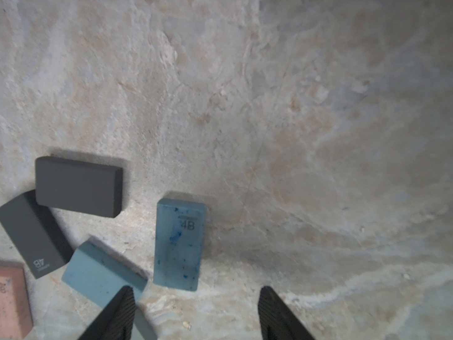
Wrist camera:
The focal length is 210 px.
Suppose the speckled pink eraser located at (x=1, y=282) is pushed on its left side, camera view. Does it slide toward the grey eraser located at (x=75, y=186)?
yes
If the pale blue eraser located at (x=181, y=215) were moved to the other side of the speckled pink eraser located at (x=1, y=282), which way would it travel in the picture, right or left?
left
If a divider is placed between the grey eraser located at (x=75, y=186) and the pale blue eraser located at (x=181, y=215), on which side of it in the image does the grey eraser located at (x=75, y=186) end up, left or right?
left
